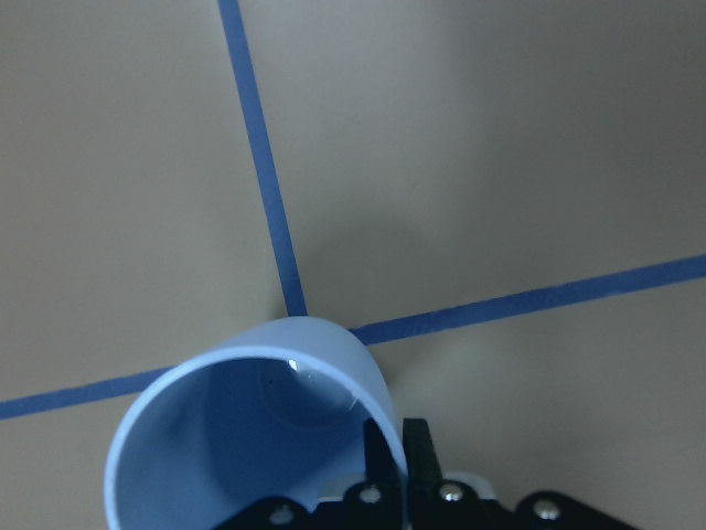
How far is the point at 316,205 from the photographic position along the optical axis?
25.6cm

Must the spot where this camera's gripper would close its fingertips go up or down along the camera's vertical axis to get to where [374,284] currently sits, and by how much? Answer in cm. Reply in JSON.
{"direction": "up", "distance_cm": 4.9}

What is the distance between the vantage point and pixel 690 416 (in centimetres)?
23.8

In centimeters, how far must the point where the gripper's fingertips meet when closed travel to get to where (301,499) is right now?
4.6

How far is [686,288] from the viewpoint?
9.23 inches

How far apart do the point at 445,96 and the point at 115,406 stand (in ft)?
0.775

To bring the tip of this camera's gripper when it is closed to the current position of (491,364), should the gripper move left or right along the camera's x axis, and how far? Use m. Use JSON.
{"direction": "right", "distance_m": 0.053}

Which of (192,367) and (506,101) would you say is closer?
(192,367)

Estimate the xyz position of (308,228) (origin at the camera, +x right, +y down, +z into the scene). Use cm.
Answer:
(-2.4, -2.0, 25.7)

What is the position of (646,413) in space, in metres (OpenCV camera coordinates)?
(0.137, 0.069, 0.240)

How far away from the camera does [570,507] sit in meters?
0.105

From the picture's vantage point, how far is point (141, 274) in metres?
0.271

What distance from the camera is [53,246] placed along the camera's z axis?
10.85 inches

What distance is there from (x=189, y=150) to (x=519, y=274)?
0.176 meters

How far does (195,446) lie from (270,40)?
0.193 metres

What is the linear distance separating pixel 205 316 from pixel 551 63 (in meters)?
0.210

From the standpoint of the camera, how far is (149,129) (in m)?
0.266

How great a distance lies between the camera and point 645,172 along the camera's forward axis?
0.234 meters

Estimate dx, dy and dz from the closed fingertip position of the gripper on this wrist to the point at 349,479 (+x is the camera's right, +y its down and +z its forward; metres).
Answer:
(-0.014, -0.001, -0.025)

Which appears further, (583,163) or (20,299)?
(20,299)

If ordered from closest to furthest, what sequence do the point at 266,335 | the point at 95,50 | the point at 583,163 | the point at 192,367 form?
the point at 192,367 < the point at 266,335 < the point at 583,163 < the point at 95,50

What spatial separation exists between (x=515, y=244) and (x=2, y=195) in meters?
0.270

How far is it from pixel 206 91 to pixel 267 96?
3.2cm

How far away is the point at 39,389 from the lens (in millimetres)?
282

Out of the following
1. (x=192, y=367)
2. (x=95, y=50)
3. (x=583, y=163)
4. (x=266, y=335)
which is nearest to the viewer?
(x=192, y=367)

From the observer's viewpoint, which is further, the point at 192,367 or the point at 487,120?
the point at 487,120

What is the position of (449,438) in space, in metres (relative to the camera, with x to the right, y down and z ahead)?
(0.046, 0.085, 0.254)
